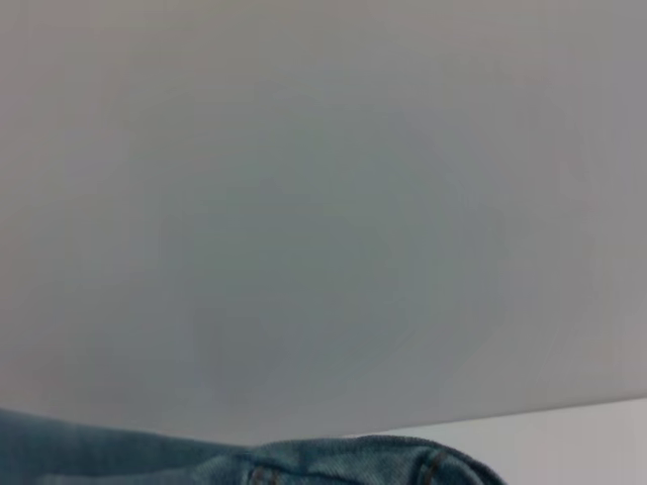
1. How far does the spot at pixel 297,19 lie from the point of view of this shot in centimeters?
35.6
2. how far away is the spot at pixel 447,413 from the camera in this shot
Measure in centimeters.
42.6
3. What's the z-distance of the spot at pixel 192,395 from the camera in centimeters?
47.6
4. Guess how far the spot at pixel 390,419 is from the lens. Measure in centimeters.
44.0
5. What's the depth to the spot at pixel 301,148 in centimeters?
38.6
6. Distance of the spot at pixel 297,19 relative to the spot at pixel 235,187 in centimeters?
11.4
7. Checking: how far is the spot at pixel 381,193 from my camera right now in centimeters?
38.5
